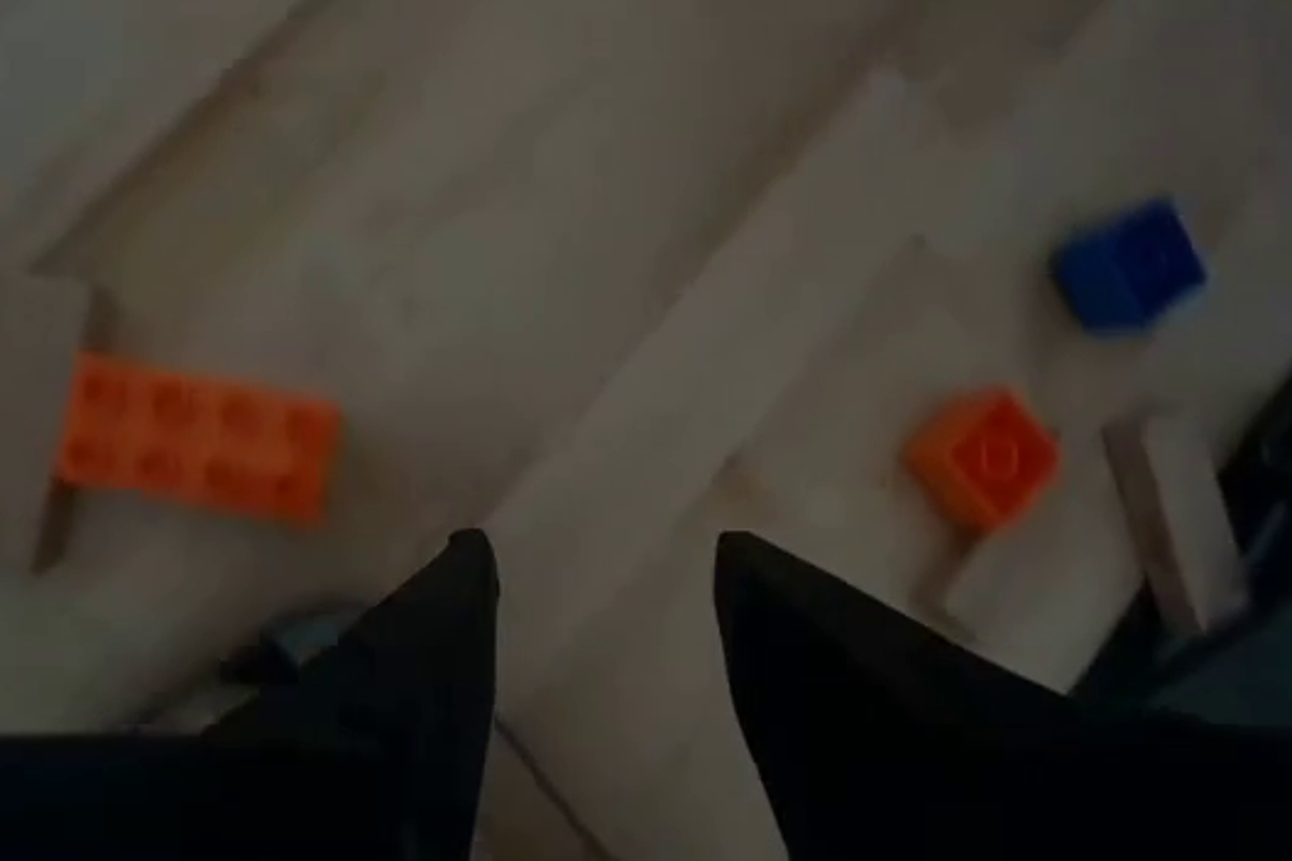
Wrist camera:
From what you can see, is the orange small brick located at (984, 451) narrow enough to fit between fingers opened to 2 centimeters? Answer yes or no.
no

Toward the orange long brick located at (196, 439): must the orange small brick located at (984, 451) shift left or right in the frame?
left

